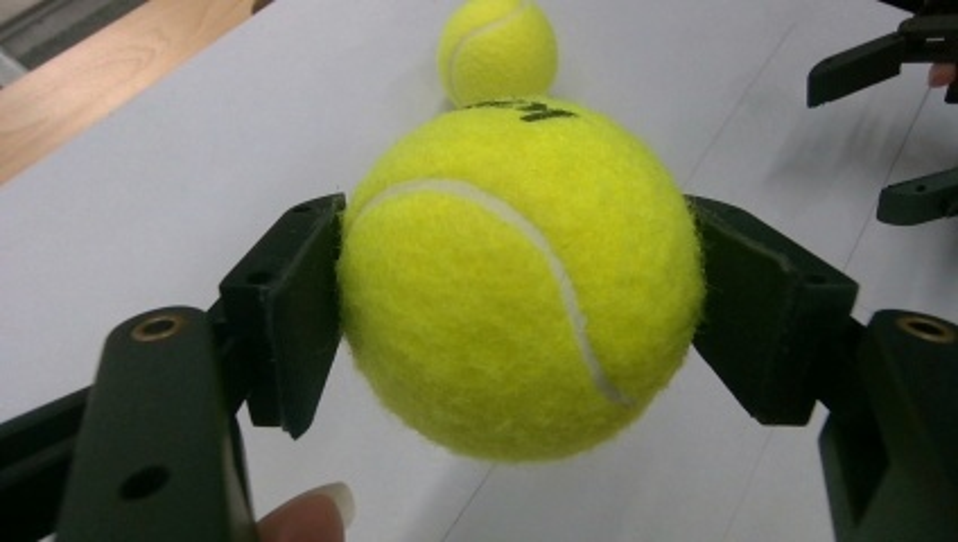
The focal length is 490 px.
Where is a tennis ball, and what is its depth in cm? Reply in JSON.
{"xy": [520, 267], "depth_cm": 7.7}
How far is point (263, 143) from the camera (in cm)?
28.1
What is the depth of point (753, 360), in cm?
8.5
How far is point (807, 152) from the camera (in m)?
0.293
